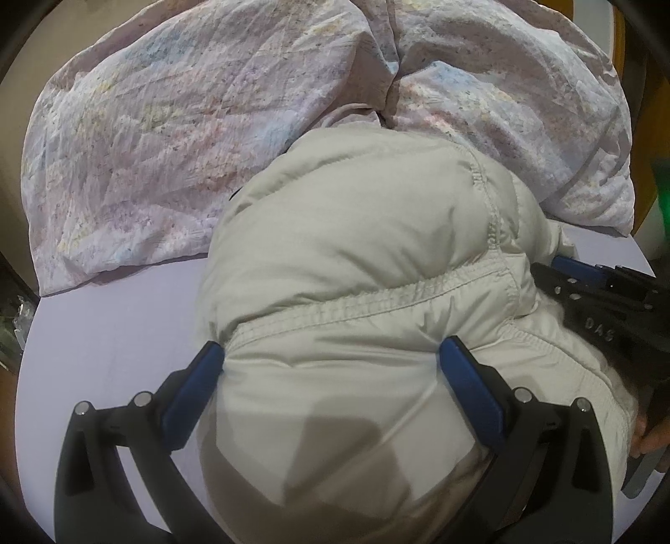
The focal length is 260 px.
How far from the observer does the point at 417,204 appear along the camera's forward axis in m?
0.105

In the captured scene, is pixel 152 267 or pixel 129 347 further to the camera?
pixel 152 267

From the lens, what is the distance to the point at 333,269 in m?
0.099

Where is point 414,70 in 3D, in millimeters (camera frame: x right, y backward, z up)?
(85, -201, 214)

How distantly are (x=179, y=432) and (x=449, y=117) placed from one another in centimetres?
29.6

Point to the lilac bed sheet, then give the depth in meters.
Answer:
(117, 334), 0.184 meters

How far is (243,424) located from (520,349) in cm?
13.2

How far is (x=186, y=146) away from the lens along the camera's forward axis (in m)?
0.182

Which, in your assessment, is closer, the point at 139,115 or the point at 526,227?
the point at 526,227

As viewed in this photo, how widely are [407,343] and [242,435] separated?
7.6 centimetres

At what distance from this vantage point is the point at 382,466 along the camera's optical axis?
0.247 ft

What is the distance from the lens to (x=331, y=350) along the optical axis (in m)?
0.093

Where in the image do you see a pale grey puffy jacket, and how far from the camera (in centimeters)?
[356, 234], 10.1 centimeters

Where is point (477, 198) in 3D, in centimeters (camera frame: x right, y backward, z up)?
(7.4, -11.4, 3.8)

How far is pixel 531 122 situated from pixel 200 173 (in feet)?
1.176

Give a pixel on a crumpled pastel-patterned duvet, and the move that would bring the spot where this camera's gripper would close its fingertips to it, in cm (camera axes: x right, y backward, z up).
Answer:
(167, 125), offset (-14.9, -3.8, 16.8)

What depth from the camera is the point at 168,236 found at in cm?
22.5

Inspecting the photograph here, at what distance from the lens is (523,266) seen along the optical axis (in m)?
0.118

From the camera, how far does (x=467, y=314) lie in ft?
0.346
